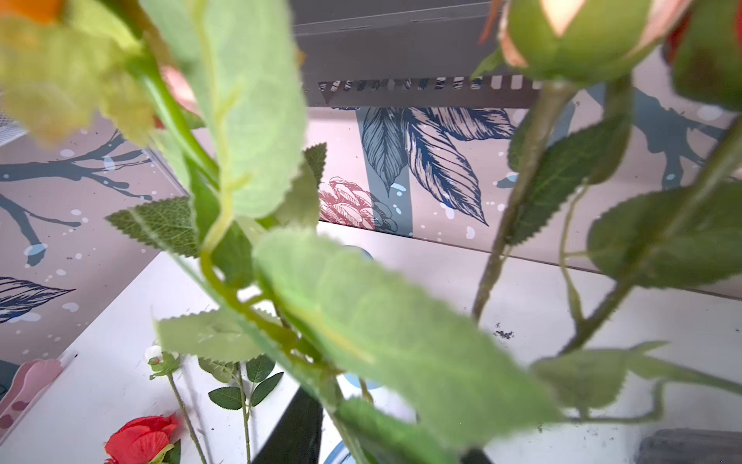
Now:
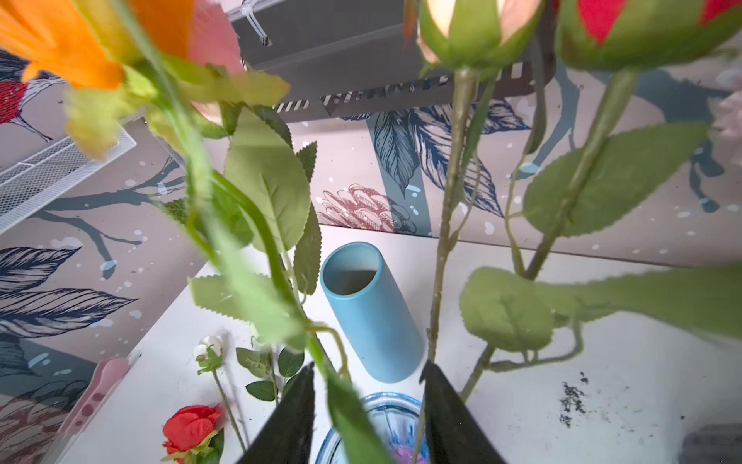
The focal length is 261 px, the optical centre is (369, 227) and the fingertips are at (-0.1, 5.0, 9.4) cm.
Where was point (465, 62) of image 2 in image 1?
[562, 72]
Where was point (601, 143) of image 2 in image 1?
[715, 189]
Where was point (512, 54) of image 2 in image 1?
[626, 70]
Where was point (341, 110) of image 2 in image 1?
[339, 100]
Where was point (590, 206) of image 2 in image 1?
[679, 257]
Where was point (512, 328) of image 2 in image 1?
[575, 387]
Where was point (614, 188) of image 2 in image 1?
[722, 244]
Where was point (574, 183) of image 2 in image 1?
[672, 231]
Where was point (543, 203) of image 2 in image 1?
[614, 245]
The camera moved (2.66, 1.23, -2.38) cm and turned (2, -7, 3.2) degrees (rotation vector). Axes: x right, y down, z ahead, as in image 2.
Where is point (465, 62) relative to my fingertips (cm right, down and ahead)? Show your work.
Same point in image 1: (562, 72)
Lens distortion: small
With the camera's turn undone = (562, 72) rotated by (-2, 7, -3.2) degrees = (601, 57)
Disparity in x = 601 - 465 = 136 px
Pixels from centre = 601 - 369 = 232 px
Depth = (focal length · move right - pixels from centre · move ahead) / disparity = (261 · 2.66 - 232 · (-2.38)) / 136 = (694.26 - (-552.16)) / 136 = 1246.42 / 136 = 9.2 cm
Right of the camera ≈ 3.4 cm
Down from the camera ≈ -5.5 cm
From the fingertips = (right, down, depth) - fingertips = (3.4, -5.5, 9.2) - (-0.1, 5.0, 9.4) = (3.5, -10.5, -0.2) cm
Would closing now pinch that exact spot? no
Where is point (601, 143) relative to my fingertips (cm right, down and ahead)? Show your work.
Same point in image 1: (715, 189)
Lens distortion: small
With the camera's turn undone = (715, 189) rotated by (-2, 7, -3.2) degrees = (814, 168)
Disparity in x = 814 - 601 = 213 px
Pixels from centre = 814 - 369 = 445 px
Depth = (focal length · move right - pixels from centre · move ahead) / disparity = (261 · 2.66 - 445 · (-2.38)) / 213 = (694.26 - (-1059.1)) / 213 = 1753.36 / 213 = 8.2 cm
Right of the camera = (x - centre x) · depth / focal length = (601 - 369) · 8.2 / 261 = 7.3 cm
Down from the camera = (y - centre y) · depth / focal length = (143 - 227) · 8.2 / 261 = -2.6 cm
From the fingertips = (right, down, depth) - fingertips = (7.3, -2.6, 8.2) - (-0.1, 5.0, 9.4) = (7.4, -7.6, -1.2) cm
Would closing now pinch that exact spot? no
